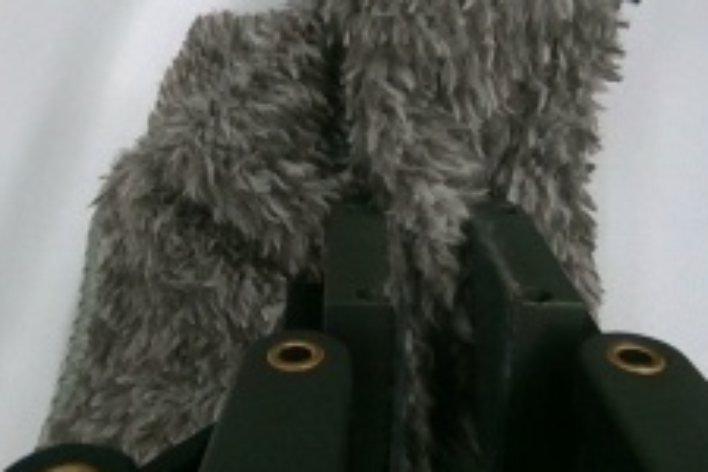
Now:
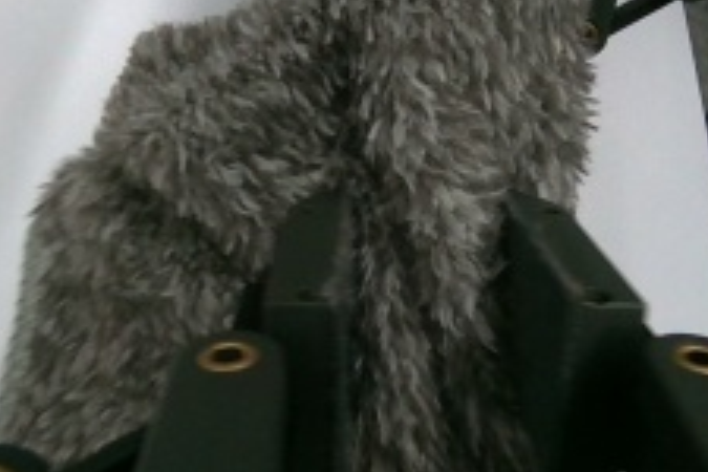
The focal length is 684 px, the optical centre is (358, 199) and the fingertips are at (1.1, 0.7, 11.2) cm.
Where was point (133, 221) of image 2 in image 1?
[182, 212]
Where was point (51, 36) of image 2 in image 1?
[104, 14]
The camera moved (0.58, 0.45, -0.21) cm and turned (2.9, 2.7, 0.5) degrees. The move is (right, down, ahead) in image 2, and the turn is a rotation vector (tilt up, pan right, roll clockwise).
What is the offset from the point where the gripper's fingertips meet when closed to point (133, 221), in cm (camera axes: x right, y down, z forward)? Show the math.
Same point in image 1: (182, 212)
Lens distortion: small
Corrected for the turn = (182, 212) rotated by (-2.9, -2.7, -0.5) degrees = (147, 249)
Parallax in y = 249 - 221 = 28 px
Pixels from centre = 249 - 199 = 50 px
Depth = (focal length * move down - pixels from centre * move ahead) / parallax = (684 * 0.45 - 50 * (-0.21)) / 28 = (307.8 - (-10.5)) / 28 = 318.3 / 28 = 11.4 cm
Right of the camera = (x - centre x) * depth / focal length = (133 - 358) * 11.4 / 684 = -3.8 cm
Down from the camera = (y - centre y) * depth / focal length = (221 - 199) * 11.4 / 684 = 0.4 cm
Offset = (right, down, depth) - fingertips = (-3.8, 0.4, 11.4) - (1.1, 0.7, 11.2) = (-4.9, -0.3, 0.2) cm
Between the fingers? maybe
